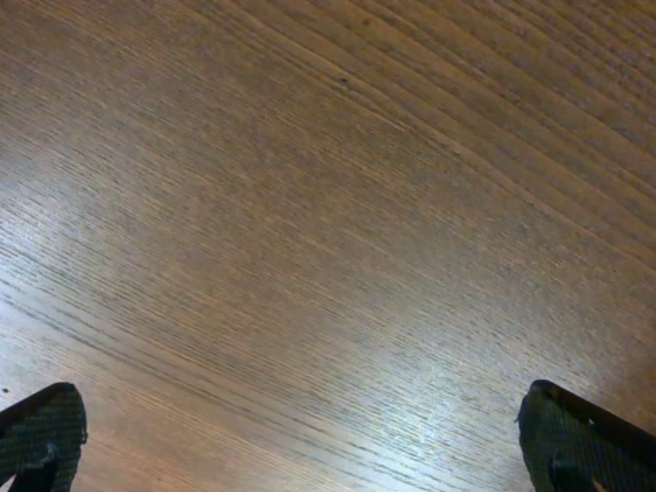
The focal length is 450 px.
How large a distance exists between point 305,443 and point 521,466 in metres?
0.11

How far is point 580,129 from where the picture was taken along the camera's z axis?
158 millimetres

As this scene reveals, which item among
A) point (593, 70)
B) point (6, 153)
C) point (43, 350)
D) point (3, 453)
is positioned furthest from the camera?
point (43, 350)

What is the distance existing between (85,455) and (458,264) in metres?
0.24

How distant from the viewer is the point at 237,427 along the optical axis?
0.759 feet

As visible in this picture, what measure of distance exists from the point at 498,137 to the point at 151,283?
0.517 feet

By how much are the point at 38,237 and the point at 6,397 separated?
0.11 metres

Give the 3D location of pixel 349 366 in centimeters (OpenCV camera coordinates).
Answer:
(1.0, 5.7, 20.8)

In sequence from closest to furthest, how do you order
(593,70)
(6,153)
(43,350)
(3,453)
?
1. (3,453)
2. (593,70)
3. (6,153)
4. (43,350)

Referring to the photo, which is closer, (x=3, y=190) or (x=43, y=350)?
(x=3, y=190)

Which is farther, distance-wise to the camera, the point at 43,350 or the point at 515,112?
the point at 43,350

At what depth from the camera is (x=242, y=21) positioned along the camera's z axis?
0.503 feet

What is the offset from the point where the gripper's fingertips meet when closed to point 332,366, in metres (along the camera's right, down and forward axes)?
(0.007, 0.023, 0.114)

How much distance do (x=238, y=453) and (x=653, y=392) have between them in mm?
202

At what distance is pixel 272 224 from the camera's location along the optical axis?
0.18 meters

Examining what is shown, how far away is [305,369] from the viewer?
0.21 meters

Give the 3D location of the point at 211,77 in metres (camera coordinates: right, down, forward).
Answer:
(-0.043, -0.062, 0.162)

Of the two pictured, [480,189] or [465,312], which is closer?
[480,189]

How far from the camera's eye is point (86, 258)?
198 mm

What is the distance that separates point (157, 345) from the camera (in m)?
0.21

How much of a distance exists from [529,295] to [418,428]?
86 millimetres

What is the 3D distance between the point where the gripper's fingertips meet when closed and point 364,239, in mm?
96

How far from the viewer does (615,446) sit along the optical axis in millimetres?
69

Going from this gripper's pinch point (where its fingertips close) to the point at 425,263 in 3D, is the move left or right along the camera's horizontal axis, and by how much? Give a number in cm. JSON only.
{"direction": "right", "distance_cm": 4.5}

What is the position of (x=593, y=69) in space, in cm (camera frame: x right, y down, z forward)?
(8.8, -5.9, 15.0)

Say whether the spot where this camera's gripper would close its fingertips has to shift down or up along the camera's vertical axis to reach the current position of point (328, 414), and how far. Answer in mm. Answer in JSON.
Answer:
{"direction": "down", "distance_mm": 50}

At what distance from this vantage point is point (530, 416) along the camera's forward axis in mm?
94
